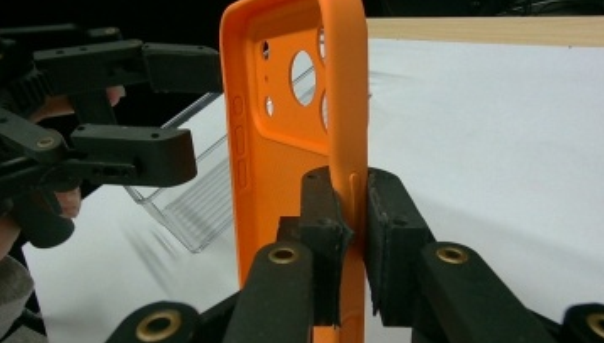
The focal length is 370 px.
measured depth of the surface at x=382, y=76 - 42.3 centimeters
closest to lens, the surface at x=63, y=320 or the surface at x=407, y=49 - the surface at x=63, y=320
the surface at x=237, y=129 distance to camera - 13.9 centimeters
